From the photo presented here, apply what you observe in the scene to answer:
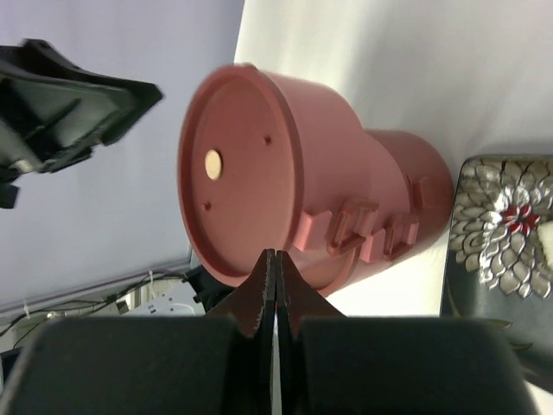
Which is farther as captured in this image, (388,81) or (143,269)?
(143,269)

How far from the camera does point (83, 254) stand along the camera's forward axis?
2.403ft

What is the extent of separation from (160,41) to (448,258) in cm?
55.0

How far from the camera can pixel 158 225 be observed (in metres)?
0.808

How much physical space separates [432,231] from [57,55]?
0.358 meters

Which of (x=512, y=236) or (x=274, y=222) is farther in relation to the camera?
(x=512, y=236)

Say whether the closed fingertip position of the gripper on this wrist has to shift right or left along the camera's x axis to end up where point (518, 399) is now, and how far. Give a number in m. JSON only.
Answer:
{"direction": "right", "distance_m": 0.023}

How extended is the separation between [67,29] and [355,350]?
0.620 meters

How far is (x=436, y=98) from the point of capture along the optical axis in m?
0.339

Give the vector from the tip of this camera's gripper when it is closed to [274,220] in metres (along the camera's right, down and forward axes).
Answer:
(-0.002, -0.014, 0.049)

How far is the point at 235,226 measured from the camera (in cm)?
24.4

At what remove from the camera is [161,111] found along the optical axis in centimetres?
64.3

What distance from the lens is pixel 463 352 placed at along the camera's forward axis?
0.105ft

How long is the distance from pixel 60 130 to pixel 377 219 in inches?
9.34

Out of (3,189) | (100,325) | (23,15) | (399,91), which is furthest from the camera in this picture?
(23,15)

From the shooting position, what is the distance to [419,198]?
271mm

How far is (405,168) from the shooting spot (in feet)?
0.918

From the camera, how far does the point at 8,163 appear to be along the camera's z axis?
0.269 meters

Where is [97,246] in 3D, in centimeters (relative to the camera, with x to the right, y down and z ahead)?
(-40.3, 7.9, 74.1)

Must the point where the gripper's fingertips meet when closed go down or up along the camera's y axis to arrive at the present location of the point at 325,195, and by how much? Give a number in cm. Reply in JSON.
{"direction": "up", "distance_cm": 2.8}

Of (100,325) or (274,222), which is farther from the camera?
(274,222)

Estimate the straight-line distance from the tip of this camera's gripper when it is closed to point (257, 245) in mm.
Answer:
72

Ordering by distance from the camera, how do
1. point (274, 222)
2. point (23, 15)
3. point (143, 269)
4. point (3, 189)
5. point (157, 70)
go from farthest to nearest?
point (143, 269)
point (157, 70)
point (23, 15)
point (3, 189)
point (274, 222)

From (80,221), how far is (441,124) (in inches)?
26.48

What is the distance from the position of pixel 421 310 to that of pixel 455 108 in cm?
22.4

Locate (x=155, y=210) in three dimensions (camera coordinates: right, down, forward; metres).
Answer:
(-0.288, -0.002, 0.778)

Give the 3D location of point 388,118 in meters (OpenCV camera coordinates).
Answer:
(0.124, -0.106, 0.386)
